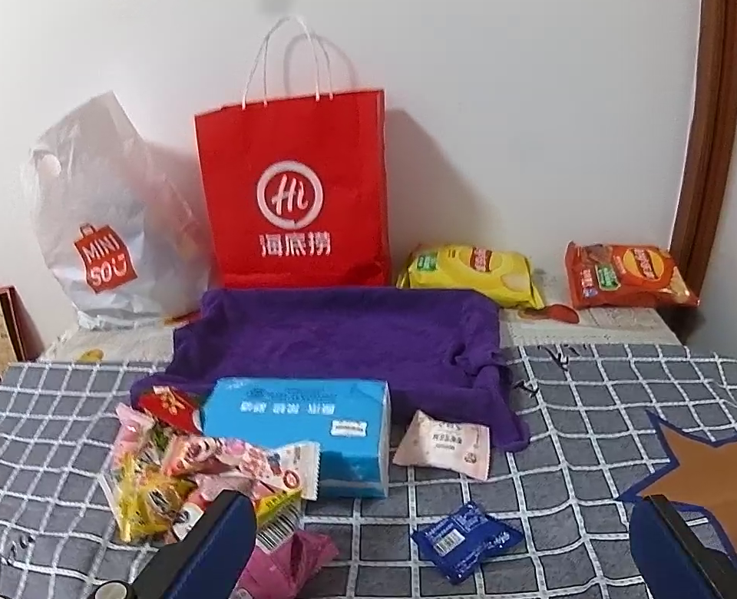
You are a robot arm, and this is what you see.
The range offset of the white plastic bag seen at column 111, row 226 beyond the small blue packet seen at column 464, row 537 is 0.261 m.
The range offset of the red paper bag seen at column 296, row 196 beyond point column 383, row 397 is 0.200 m.
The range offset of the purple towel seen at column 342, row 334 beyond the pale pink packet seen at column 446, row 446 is 0.188 m.
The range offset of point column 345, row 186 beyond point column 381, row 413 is 0.203 m.
